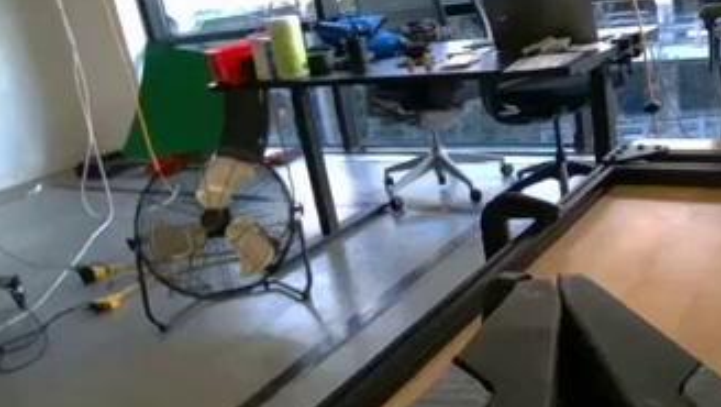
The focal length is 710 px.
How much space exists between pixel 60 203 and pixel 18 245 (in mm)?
745

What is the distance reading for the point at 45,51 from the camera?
5126 mm

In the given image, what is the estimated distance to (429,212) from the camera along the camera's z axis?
11.806 feet

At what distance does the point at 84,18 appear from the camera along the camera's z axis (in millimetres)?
5254

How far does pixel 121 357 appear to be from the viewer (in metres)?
2.798

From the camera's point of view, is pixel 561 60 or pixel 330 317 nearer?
pixel 561 60

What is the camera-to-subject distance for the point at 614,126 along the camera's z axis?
2424 mm

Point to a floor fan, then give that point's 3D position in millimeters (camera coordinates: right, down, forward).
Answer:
(225, 240), at (-535, 151, 3077)

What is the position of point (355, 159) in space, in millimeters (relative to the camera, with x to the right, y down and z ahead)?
(-16, -276, 4522)

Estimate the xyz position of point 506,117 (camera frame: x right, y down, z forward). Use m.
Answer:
(0.659, -0.385, 3.132)

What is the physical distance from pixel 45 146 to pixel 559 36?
3.940 m

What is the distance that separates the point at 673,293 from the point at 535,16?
2131mm

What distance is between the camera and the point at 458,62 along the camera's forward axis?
8.620 ft

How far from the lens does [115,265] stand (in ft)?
12.075

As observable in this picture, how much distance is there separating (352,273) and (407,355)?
2.581m

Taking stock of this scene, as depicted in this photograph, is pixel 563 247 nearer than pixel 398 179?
Yes

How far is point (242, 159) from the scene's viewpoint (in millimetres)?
3224

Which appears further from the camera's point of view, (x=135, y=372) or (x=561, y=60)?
(x=135, y=372)
